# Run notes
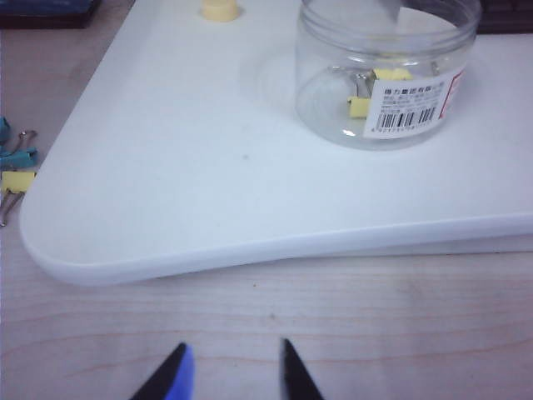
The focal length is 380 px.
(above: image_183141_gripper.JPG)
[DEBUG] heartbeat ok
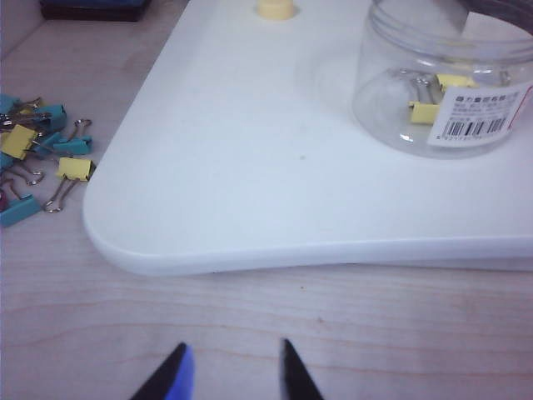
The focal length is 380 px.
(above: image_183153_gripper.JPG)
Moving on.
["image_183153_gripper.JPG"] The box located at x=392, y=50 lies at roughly 0.19 m from the camera.
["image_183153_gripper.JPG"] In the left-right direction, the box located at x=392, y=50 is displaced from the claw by 0.07 m to the right.
